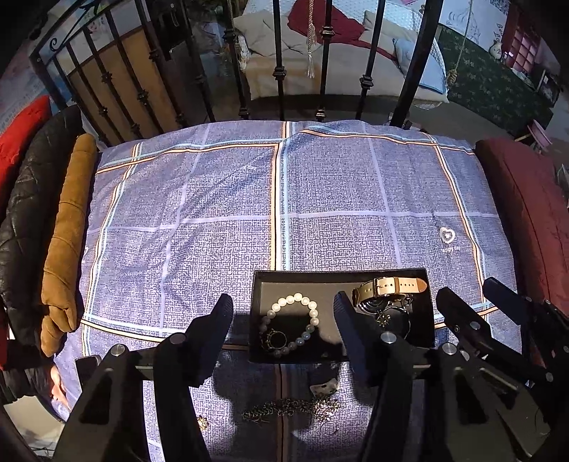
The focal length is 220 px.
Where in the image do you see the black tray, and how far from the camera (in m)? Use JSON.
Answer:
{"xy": [341, 275], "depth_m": 0.228}

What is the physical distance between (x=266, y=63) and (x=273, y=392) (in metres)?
1.184

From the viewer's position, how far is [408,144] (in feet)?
1.122

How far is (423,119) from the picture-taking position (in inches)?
40.37

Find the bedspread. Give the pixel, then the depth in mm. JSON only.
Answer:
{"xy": [249, 213], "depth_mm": 299}

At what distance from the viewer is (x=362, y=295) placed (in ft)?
0.729

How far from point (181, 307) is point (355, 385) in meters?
0.232

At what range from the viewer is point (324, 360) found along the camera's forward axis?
218mm

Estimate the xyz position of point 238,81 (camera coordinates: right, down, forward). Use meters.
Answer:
(-0.124, -0.432, 0.473)

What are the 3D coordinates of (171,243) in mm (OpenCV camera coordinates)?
(-158, 6, 278)

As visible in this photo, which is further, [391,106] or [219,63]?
[219,63]

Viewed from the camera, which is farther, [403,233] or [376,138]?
[376,138]

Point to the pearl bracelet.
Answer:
(292, 325)

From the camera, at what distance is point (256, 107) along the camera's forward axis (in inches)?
36.82

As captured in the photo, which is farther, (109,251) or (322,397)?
(109,251)

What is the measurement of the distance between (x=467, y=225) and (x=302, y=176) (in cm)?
29.2

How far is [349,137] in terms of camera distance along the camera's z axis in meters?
0.346

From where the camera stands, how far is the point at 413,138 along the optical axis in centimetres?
35.0

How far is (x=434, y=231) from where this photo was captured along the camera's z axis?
278mm

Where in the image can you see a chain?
(287, 406)

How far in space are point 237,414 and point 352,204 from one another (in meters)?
0.313

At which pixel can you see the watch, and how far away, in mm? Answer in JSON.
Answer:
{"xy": [389, 288], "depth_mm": 194}
